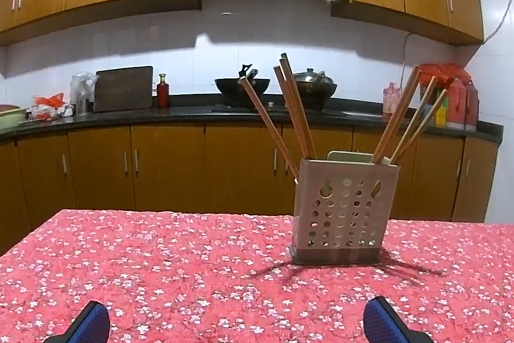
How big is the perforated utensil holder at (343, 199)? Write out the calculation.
True size ≈ 15.7 cm
Edge pixels: (339, 264), (350, 152)
Apparent size = √((350 - 339)² + (264 - 152)²) = 113 px
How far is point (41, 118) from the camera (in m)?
1.746
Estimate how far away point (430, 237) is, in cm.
48.7
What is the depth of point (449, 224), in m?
0.540
